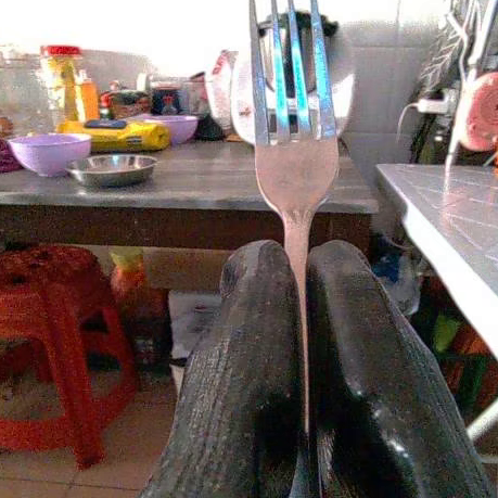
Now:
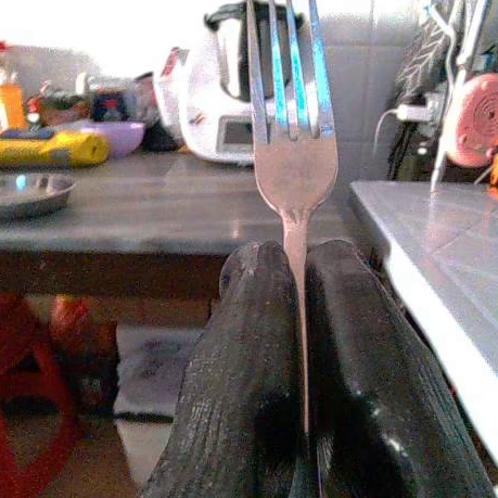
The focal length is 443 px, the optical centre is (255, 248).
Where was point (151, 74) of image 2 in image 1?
[203, 73]
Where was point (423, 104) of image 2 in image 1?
[441, 99]
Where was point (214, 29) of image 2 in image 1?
[261, 35]
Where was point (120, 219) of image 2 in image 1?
[196, 187]
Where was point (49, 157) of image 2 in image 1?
[126, 143]
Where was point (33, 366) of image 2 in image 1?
[99, 325]
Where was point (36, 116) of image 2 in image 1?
[106, 110]
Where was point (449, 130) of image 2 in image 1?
[461, 120]
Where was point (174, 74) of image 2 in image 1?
[222, 73]
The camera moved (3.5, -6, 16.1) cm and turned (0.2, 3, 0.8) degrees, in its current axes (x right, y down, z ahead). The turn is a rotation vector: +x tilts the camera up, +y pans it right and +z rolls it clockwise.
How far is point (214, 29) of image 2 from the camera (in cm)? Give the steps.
Match in image 1: (261, 35)
Lens distortion: small
With the camera's turn undone = (261, 35) rotated by (-0.2, -3, -0.8) degrees = (235, 37)
Shift in x = 235 − 214 = 21 px
Pixels from centre = 235 − 255 = -20 px
Depth = (focal length × move right − pixels from centre × move ahead) / shift = (443 × 3.5 − (-20) × 16.1) / 21 = (1550.5 − (-322)) / 21 = 1872.5 / 21 = 89.2 cm
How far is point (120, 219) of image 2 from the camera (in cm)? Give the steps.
Match in image 1: (196, 187)
Lens distortion: small
With the camera's turn undone = (196, 187) rotated by (-0.2, -3, -0.8) degrees = (171, 189)
Shift in x = 171 − 120 = 51 px
Pixels from centre = 171 − 255 = -84 px
Depth = (focal length × move right − pixels from centre × move ahead) / shift = (443 × 3.5 − (-84) × 16.1) / 51 = (1550.5 − (-1352.4)) / 51 = 2902.9 / 51 = 56.9 cm
